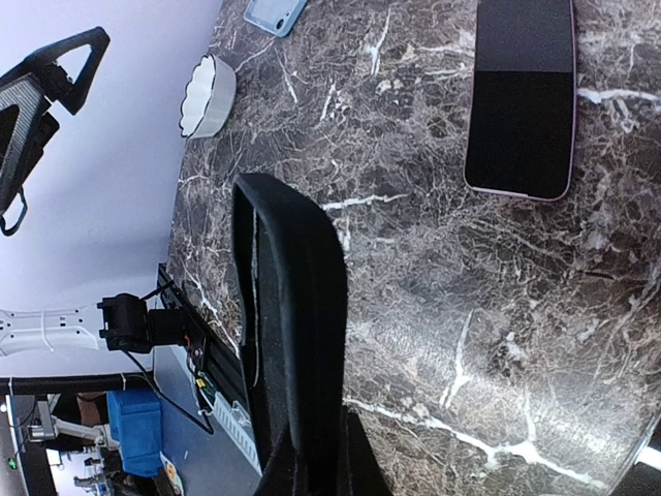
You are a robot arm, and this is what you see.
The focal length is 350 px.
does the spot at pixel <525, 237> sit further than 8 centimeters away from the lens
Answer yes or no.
Yes.
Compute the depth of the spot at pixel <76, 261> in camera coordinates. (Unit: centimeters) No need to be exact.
60 centimeters.
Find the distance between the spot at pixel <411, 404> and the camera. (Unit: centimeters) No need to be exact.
24 centimeters.
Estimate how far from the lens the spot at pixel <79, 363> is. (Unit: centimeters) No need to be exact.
65 centimeters.
